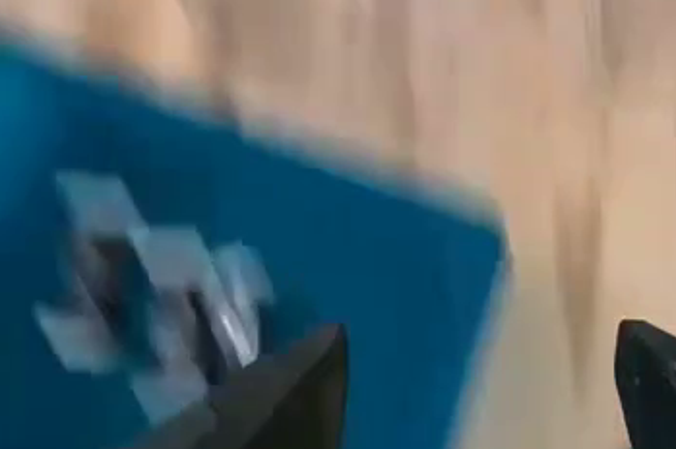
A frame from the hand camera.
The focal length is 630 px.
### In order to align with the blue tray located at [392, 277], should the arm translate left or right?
left

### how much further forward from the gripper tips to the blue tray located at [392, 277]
~21.2 cm

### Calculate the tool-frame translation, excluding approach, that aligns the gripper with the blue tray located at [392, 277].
left: 3.2 cm and down: 7.6 cm

